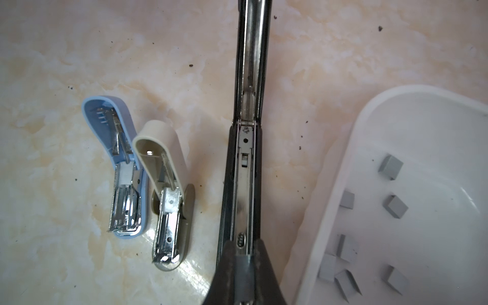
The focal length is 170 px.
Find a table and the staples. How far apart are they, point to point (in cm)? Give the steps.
Table: at (66, 66), depth ≈ 18.8 cm
Staples: at (395, 206), depth ≈ 15.0 cm
Gap in the image plane ≈ 35.5 cm
Depth gap = 18.8 - 15.0 = 3.8 cm
Straight-line distance = √(gap in the image plane² + depth gap²) = √(35.5² + 3.8²) = 35.7 cm
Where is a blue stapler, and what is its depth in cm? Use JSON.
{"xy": [126, 185], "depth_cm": 14.6}
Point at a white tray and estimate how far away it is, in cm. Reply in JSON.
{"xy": [324, 219], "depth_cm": 9.4}
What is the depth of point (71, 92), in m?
0.181
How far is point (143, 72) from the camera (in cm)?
18.6
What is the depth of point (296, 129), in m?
0.173
